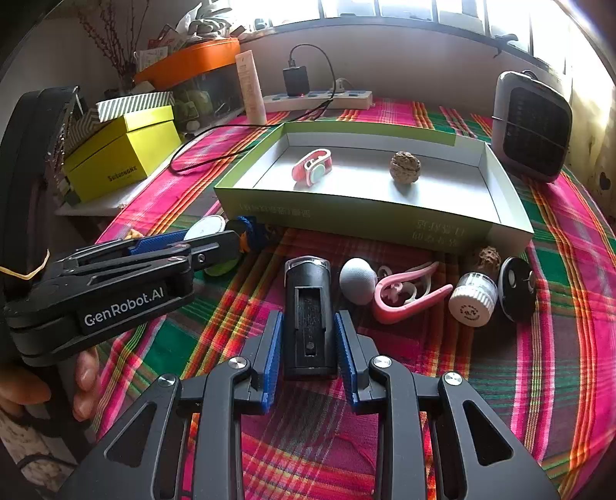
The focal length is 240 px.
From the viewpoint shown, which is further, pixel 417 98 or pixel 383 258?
pixel 417 98

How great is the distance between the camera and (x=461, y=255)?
0.459 ft

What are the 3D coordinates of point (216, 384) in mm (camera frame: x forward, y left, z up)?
(66, 29, -41)

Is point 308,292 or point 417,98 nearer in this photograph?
point 308,292

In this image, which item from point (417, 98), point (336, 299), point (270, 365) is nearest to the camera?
point (270, 365)

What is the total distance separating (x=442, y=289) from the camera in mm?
113

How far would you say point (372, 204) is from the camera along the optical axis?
13.8cm

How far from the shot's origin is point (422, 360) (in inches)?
4.19

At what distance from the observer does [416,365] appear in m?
0.11

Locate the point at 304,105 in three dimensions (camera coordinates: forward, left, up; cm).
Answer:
(40.3, 0.4, 30.4)

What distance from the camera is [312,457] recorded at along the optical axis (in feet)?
0.27

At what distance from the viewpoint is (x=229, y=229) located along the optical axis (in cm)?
16.1

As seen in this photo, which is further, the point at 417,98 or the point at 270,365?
the point at 417,98

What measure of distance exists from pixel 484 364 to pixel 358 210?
12.3 centimetres

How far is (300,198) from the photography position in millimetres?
155

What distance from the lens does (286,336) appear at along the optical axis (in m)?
0.11

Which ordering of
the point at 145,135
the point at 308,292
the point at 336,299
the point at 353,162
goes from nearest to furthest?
the point at 308,292 < the point at 336,299 < the point at 353,162 < the point at 145,135

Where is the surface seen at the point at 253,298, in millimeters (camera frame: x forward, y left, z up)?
(148, 34, -26)

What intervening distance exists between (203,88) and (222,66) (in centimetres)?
7.1

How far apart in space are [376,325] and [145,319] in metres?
0.11

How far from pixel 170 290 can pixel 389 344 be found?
0.11 metres

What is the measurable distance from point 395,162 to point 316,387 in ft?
0.61

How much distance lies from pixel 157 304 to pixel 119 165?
414 mm
